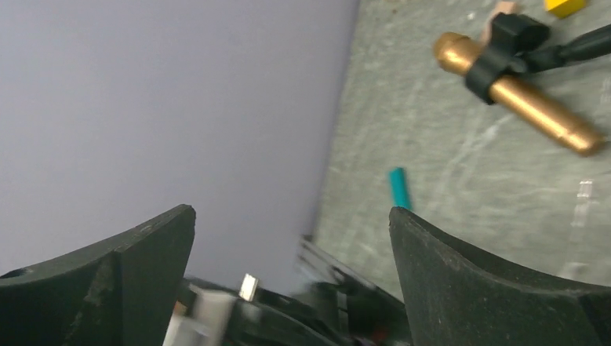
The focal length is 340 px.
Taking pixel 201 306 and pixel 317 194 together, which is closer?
pixel 201 306

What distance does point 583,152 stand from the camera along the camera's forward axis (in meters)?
0.320

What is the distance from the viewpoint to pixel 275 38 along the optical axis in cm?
74.2

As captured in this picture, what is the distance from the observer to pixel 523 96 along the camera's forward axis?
362 mm

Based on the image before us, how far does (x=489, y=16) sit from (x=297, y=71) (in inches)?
16.24

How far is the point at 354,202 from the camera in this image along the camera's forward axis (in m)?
0.664

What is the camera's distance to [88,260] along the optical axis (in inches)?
3.25

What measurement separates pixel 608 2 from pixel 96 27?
2.399 ft

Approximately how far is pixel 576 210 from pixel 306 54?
60.2 cm

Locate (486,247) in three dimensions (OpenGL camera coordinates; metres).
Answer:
(0.218, -0.089, -0.409)

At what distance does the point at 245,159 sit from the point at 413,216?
64.0cm

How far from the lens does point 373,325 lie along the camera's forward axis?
0.525 m

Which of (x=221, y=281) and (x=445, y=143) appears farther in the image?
(x=221, y=281)

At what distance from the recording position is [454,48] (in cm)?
43.3

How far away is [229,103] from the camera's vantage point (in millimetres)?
713

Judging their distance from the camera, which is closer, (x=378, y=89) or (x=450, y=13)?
(x=450, y=13)

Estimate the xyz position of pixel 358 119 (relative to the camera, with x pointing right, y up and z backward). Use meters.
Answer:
(0.109, 0.110, -0.700)
